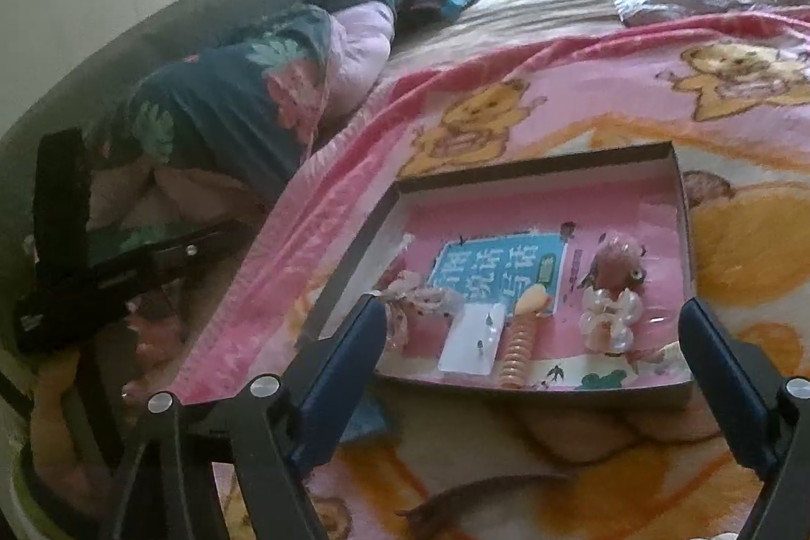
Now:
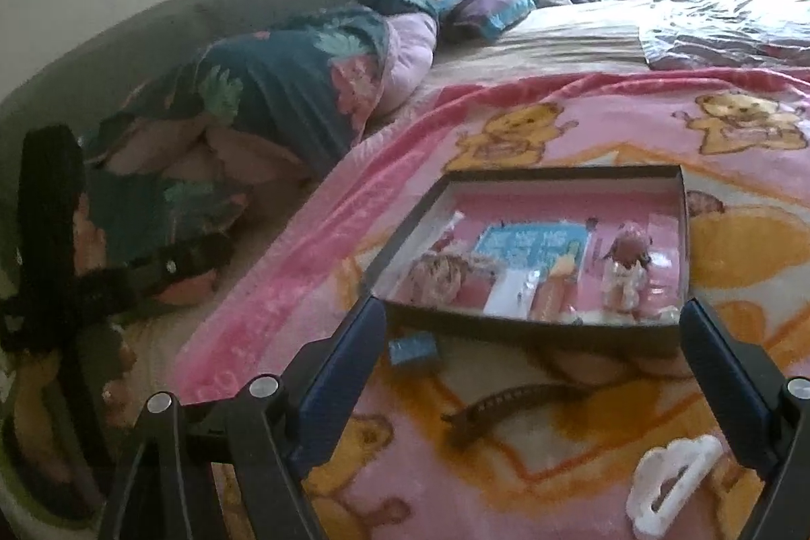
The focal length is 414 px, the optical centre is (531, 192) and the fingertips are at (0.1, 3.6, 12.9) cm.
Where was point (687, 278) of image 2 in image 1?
[694, 293]
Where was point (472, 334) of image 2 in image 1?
[429, 395]
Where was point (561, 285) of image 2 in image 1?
[532, 322]
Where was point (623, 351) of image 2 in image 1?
[618, 409]
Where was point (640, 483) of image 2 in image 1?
out of view
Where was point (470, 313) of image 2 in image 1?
[421, 373]
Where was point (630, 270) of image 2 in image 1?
[618, 301]
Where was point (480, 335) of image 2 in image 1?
[439, 396]
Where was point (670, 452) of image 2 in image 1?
out of view
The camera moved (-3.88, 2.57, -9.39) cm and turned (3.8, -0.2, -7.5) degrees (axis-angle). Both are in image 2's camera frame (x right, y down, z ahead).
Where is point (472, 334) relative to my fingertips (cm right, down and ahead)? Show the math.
Match in image 1: (429, 395)
Lens distortion: too large to triangulate
Estimated depth ≈ 34.0 cm
Right of the camera ≈ -5.1 cm
Down from the camera ≈ 12.3 cm
Offset = (right, down, depth) − fingertips = (-5.1, 12.3, 34.0) − (0.1, 3.6, 12.9) = (-5.2, 8.7, 21.1) cm
Would the fingertips close on that exact spot? no
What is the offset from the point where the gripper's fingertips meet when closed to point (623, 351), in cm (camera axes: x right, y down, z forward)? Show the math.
Match in image 1: (618, 409)
Lens distortion: too large to triangulate
Estimated depth ≈ 30.2 cm
Right of the camera ≈ 7.2 cm
Down from the camera ≈ 12.5 cm
Offset = (right, down, depth) − fingertips = (7.2, 12.5, 30.2) − (0.1, 3.6, 12.9) = (7.1, 8.9, 17.3) cm
Would the fingertips close on that exact spot? no
